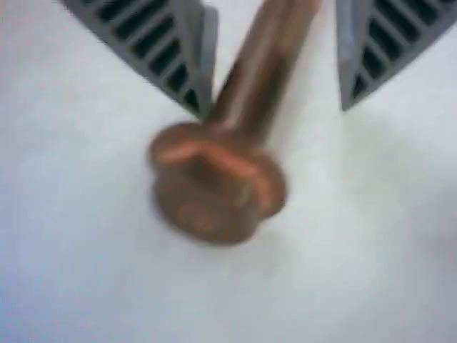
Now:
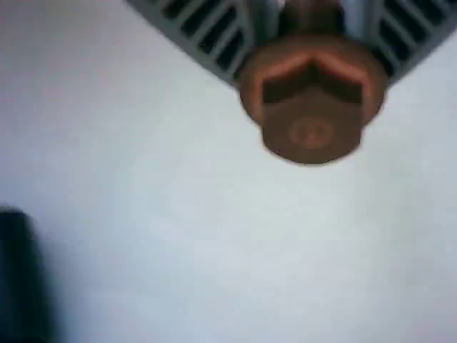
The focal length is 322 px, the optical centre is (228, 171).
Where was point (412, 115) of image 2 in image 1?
out of view
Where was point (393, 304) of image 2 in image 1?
out of view
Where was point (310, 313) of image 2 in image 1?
out of view
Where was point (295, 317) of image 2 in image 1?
out of view
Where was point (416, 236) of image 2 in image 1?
out of view
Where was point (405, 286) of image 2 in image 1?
out of view
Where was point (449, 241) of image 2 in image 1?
out of view
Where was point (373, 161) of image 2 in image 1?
out of view
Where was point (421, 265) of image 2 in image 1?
out of view
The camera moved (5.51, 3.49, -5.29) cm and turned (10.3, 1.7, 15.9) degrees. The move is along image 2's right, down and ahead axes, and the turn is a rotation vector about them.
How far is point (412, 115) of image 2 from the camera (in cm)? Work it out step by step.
Match in image 1: out of view, so can't triangulate
Estimated depth ≈ 19.7 cm
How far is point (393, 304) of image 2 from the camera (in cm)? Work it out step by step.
Match in image 1: out of view, so can't triangulate
Estimated depth ≈ 24.5 cm
